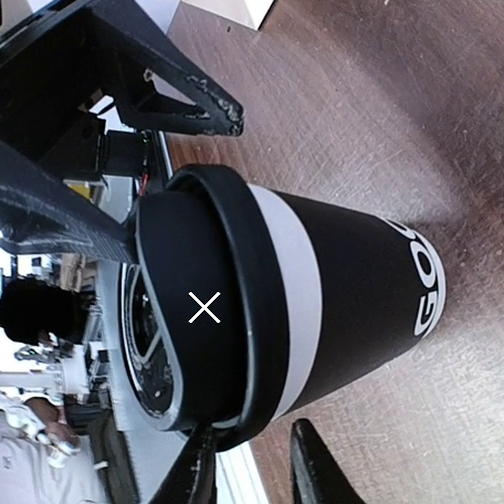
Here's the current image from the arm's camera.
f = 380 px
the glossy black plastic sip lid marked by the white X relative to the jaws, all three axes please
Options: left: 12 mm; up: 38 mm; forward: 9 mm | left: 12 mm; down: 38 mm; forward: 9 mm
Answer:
left: 12 mm; up: 38 mm; forward: 9 mm
